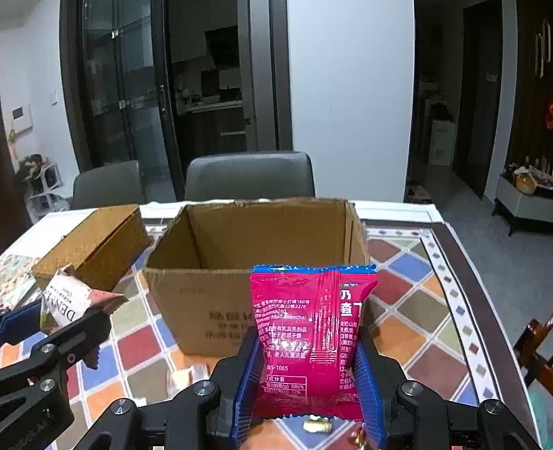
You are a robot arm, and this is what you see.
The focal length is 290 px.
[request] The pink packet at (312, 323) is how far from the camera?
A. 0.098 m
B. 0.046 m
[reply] A
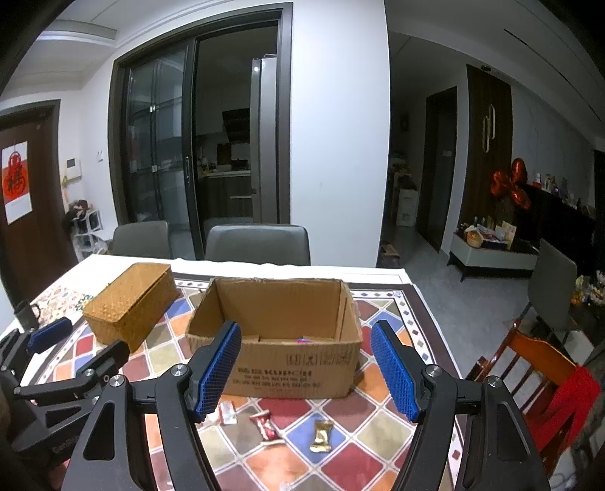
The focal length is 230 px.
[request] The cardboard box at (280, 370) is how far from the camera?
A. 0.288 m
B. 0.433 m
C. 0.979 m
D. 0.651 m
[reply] A
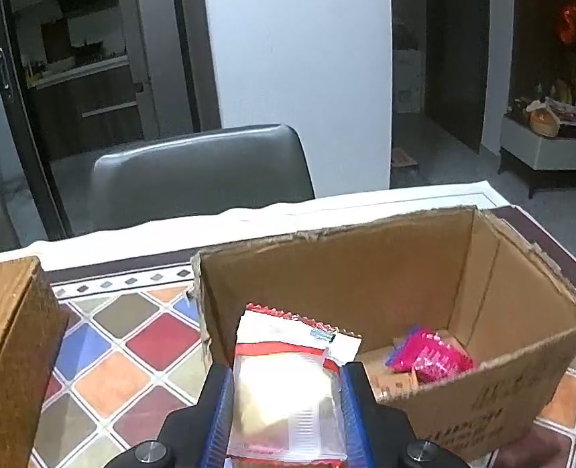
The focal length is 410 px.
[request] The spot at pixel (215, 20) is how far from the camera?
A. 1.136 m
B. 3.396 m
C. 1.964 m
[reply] A
